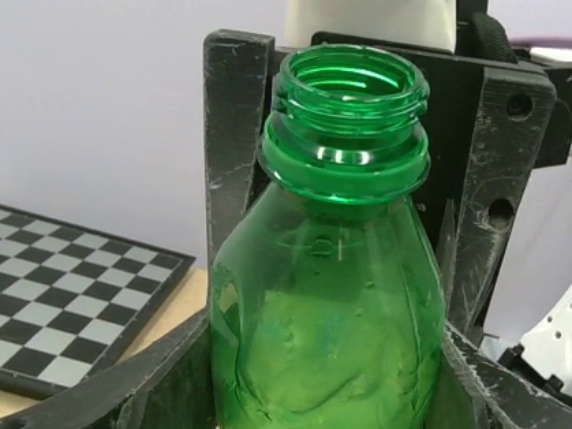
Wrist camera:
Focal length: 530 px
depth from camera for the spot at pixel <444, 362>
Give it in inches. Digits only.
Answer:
4.2
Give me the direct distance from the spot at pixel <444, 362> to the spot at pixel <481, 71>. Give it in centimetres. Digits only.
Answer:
9.5
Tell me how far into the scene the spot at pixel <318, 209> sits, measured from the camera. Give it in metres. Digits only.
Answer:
0.092
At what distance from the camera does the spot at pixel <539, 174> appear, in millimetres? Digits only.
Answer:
684
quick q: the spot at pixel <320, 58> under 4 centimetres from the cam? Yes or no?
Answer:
no
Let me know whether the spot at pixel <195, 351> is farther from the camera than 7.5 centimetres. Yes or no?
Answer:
yes
